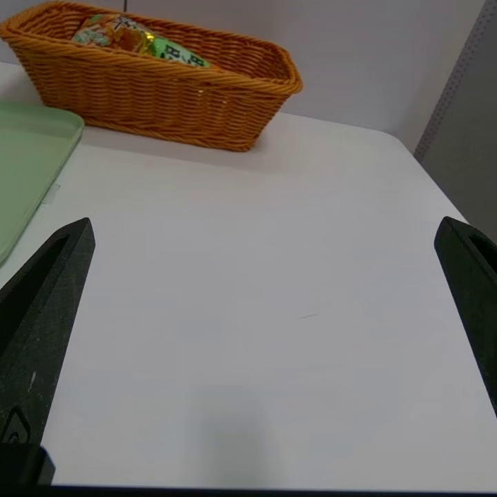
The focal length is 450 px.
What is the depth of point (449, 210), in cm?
46.8
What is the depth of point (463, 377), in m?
0.277
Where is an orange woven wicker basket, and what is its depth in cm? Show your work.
Location: (136, 94)
Opposite edges: (14, 50), (283, 102)
Span in the image = sqrt((283 - 14)^2 + (102 - 50)^2) = 274 px
True span ≈ 25.4 cm
Distance from the camera = focal length * true span / span in the image = 450 * 25.4 / 274 = 41.7 cm
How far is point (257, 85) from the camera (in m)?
0.413
